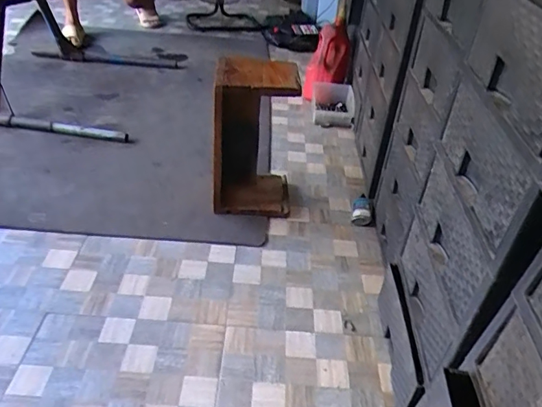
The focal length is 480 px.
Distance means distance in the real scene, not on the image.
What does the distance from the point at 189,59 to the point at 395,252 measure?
1.43 m

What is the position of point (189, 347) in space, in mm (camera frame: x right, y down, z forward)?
(-172, 304, 1012)

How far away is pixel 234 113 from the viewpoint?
1.20m

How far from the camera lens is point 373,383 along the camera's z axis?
97.4 cm

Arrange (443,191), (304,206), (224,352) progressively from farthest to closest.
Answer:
1. (304,206)
2. (224,352)
3. (443,191)

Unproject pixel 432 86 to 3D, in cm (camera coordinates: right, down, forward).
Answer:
(33.9, -24.6, 100.4)

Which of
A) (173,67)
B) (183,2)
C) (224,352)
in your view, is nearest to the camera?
(224,352)

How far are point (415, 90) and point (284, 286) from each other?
559mm

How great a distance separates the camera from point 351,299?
1151mm

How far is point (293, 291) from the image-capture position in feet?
3.80

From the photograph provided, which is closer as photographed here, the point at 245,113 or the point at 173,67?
the point at 245,113

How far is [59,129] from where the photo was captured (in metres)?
1.54

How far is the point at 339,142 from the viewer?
1.75 metres

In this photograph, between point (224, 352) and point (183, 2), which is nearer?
point (224, 352)

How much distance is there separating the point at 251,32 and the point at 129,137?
1125 mm

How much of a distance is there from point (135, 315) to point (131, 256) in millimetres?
199

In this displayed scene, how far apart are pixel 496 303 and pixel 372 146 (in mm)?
943

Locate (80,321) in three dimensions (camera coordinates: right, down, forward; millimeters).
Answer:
(-418, 258, 1049)

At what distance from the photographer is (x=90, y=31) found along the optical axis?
219.5 centimetres

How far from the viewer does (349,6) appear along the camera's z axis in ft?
6.06

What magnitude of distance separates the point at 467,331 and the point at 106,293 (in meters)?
0.79

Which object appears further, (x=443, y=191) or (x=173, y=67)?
(x=173, y=67)

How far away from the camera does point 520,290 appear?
0.58 metres
